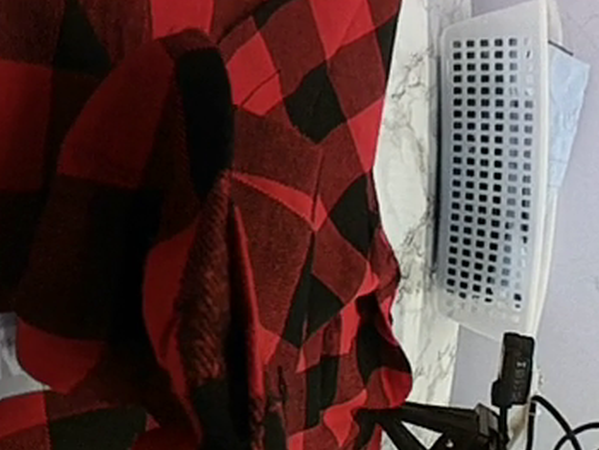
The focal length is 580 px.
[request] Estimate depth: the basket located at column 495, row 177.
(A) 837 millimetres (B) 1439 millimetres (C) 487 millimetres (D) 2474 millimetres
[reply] C
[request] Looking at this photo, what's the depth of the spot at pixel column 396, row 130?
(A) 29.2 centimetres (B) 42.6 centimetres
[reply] B
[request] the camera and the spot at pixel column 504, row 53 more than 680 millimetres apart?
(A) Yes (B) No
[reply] B
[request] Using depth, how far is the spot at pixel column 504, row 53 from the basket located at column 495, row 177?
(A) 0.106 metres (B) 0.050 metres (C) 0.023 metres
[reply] A
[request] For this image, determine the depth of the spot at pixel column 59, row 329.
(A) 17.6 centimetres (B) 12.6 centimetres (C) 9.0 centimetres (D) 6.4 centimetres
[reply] B
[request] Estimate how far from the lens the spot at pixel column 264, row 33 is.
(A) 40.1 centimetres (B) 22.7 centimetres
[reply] B
